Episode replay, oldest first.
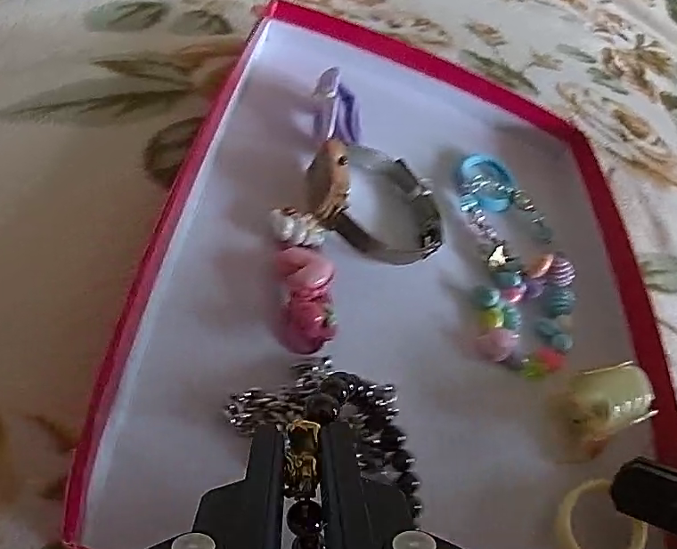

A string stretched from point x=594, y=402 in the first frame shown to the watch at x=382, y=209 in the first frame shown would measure 131 mm.
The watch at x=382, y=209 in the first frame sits 262 mm from the camera.
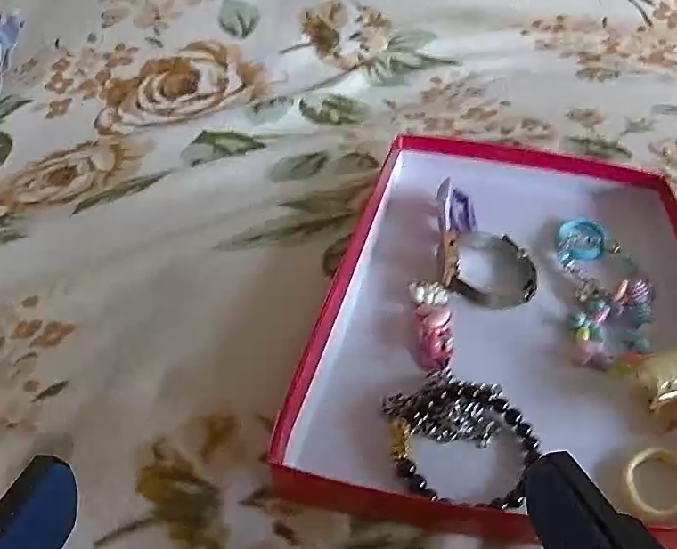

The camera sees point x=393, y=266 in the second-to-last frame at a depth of 241 mm.
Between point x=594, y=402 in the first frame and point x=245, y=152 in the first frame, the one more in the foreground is point x=594, y=402 in the first frame.
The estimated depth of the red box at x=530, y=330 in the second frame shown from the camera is 309 mm.
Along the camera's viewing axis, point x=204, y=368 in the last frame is 303 mm out.
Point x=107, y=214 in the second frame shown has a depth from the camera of 450 mm.
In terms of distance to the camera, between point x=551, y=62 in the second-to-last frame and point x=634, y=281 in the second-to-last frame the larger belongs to point x=551, y=62 in the second-to-last frame.
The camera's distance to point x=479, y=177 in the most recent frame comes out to 439 mm.
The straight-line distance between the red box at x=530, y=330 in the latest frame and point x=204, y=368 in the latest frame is 189 mm.
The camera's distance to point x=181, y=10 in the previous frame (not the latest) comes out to 337 mm.
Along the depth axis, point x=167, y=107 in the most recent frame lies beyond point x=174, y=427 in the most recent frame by 318 mm.
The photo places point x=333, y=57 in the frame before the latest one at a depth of 329 mm.
